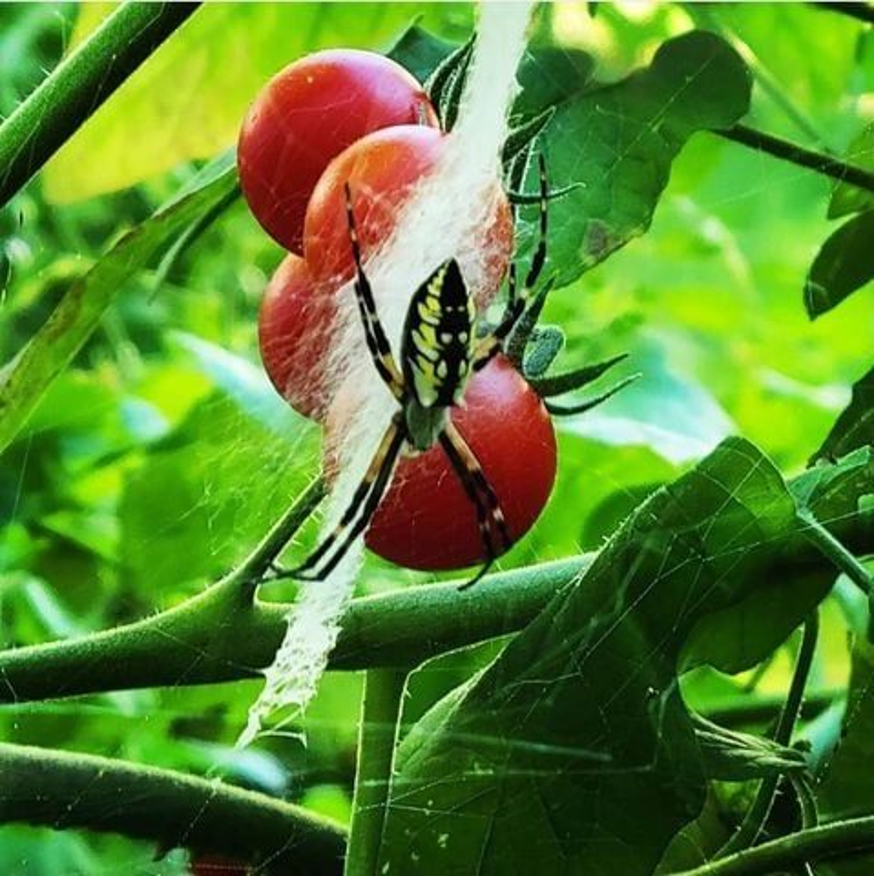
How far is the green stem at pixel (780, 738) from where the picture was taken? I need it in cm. 36.5 cm.
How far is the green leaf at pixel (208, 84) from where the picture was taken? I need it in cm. 39.4 cm.
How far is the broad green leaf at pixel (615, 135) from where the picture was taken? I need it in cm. 35.3 cm.
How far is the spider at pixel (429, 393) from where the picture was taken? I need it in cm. 31.8 cm.
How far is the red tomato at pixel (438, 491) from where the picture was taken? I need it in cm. 32.3 cm.
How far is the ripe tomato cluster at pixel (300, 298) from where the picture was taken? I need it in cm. 33.0 cm.
